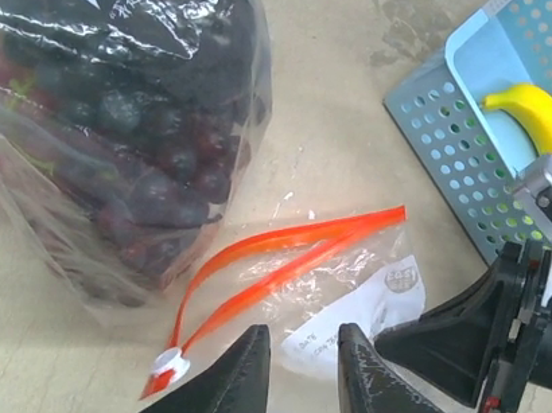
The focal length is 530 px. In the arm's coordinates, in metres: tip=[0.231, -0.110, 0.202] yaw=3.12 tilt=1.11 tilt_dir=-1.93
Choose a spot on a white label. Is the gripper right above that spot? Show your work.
White label: pixel (389, 300)
Spot straight below the gripper: (138, 336)
Error right in the image ≈ 0.176 m
Error up in the image ≈ 0.026 m
Image right, in the arm's axes = (cos(yaw), sin(yaw)) = (cos(3.12), sin(3.12)) = (-1.000, 0.022)
Image up, in the arm's axes = (-sin(yaw), cos(yaw)) = (-0.022, -1.000)
Move = error right * image right + error up * image up = 0.176 * (-1.000, 0.022) + 0.026 * (-0.022, -1.000) = (-0.177, -0.022) m
New position = tip + move = (0.231, -0.110) + (-0.177, -0.022) = (0.054, -0.132) m
Length of the move = sqrt((-0.177)^2 + (-0.022)^2) = 0.178 m
Lined up (within 0.02 m)? 0.178 >= 0.02, so no
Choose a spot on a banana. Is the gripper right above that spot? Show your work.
Banana: pixel (528, 102)
Spot straight below the gripper: (138, 336)
Error right in the image ≈ 0.325 m
Error up in the image ≈ 0.213 m
Image right, in the arm's axes = (cos(yaw), sin(yaw)) = (cos(3.12), sin(3.12)) = (-1.000, 0.022)
Image up, in the arm's axes = (-sin(yaw), cos(yaw)) = (-0.022, -1.000)
Move = error right * image right + error up * image up = 0.325 * (-1.000, 0.022) + 0.213 * (-0.022, -1.000) = (-0.330, -0.206) m
New position = tip + move = (0.231, -0.110) + (-0.330, -0.206) = (-0.099, -0.316) m
Length of the move = sqrt((-0.330)^2 + (-0.206)^2) = 0.389 m
Lined up (within 0.02 m)? 0.389 >= 0.02, so no
